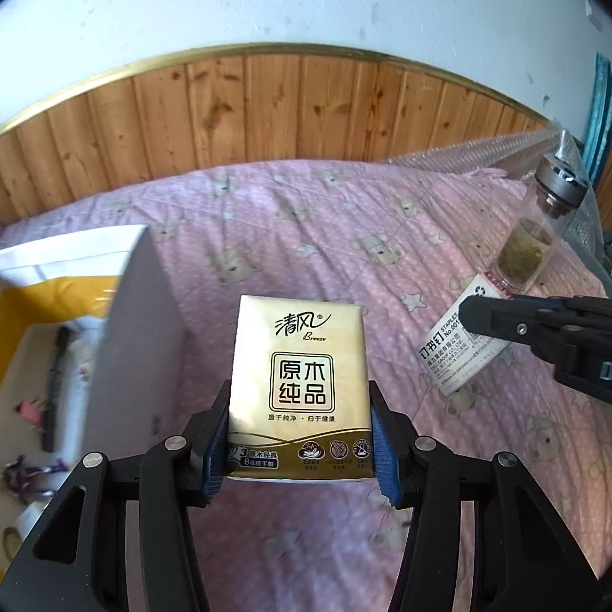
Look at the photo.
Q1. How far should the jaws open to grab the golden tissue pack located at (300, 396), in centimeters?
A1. 5.0 centimeters.

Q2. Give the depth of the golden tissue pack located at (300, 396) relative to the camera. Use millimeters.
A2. 100 millimeters.

